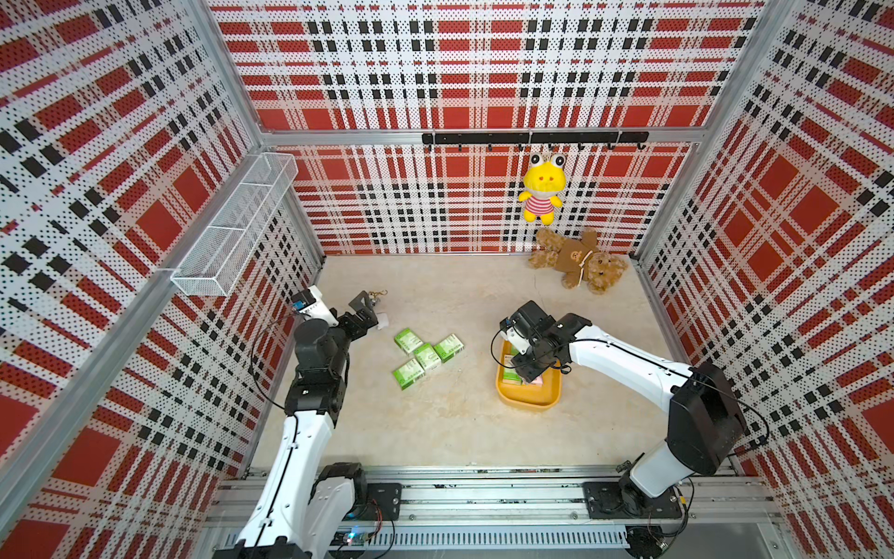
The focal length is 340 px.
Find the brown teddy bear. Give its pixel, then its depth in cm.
(580, 261), 111.4 cm
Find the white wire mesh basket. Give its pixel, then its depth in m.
(217, 259), 0.709 m
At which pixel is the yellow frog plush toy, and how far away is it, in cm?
(540, 199), 99.9 cm
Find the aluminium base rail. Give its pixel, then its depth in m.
(450, 510), 0.743 m
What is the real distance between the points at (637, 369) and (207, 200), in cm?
91.4
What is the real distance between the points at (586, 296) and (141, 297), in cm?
110.0
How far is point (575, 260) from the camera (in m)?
1.127
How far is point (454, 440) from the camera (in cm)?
84.5
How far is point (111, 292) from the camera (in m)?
0.546
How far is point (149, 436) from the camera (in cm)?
60.7
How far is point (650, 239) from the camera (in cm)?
118.2
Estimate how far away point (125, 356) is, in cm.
53.3
